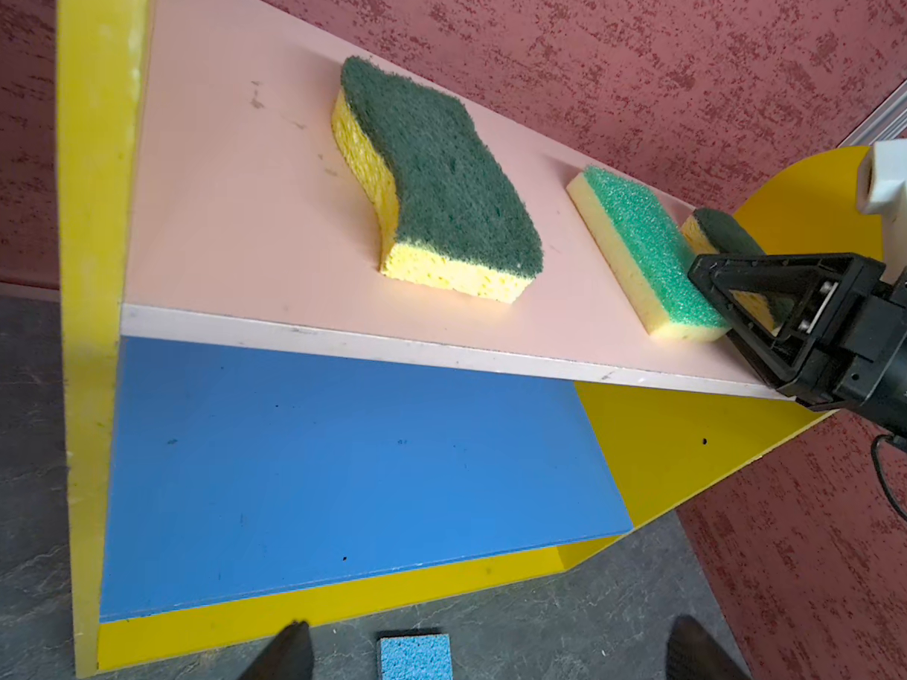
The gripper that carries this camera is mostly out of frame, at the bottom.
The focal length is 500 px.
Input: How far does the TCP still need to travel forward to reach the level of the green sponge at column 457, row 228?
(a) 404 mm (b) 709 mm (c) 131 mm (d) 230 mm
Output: (c) 131 mm
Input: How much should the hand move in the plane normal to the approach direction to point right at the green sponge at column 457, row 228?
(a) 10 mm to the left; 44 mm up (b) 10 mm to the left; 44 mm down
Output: (a) 10 mm to the left; 44 mm up
